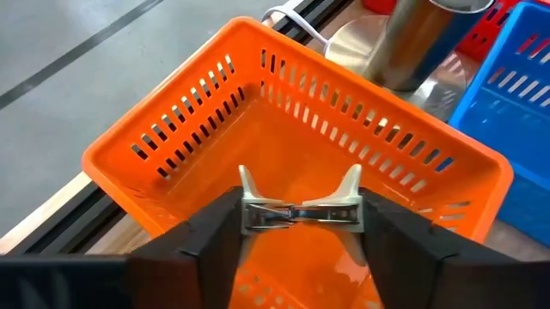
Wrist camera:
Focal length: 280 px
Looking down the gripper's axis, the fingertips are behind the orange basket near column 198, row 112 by 6.6 centimeters.
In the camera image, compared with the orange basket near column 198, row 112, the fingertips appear lower.
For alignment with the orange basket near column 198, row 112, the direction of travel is left.
